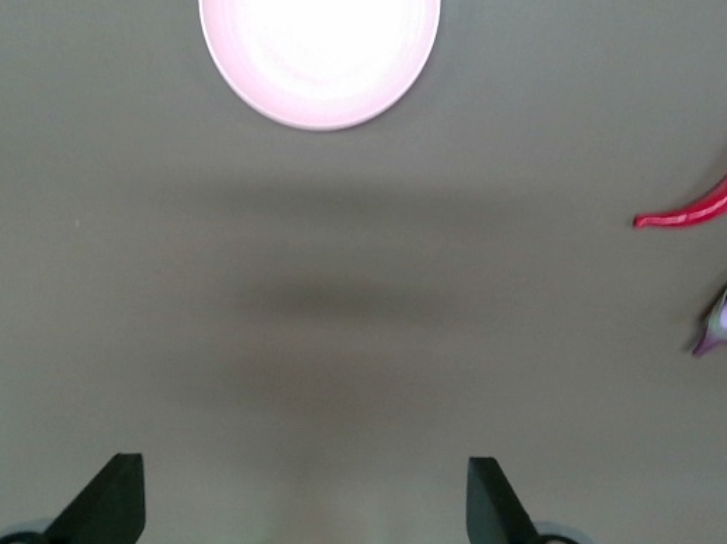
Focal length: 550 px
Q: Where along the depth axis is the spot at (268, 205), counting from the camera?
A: 519 millimetres
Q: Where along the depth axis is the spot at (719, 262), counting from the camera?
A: 533 millimetres
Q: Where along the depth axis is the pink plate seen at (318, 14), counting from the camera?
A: 453 millimetres
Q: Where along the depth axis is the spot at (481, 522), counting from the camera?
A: 137 millimetres
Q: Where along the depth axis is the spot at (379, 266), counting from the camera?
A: 538 millimetres
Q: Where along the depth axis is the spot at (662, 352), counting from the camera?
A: 566 millimetres
